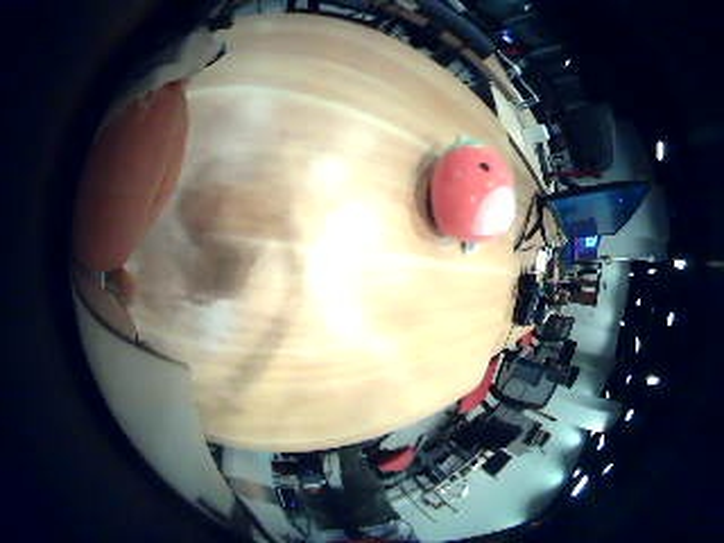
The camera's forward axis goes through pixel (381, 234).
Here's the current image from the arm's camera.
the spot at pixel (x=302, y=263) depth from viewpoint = 5.8 inches
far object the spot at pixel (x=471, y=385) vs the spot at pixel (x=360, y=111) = the spot at pixel (x=471, y=385)
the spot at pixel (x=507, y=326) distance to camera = 18.4 inches
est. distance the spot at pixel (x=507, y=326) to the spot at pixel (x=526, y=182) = 22.0 inches
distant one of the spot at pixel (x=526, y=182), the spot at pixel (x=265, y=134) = the spot at pixel (x=526, y=182)
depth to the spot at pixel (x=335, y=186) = 6.3 inches
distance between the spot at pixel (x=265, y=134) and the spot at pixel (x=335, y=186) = 3.5 inches
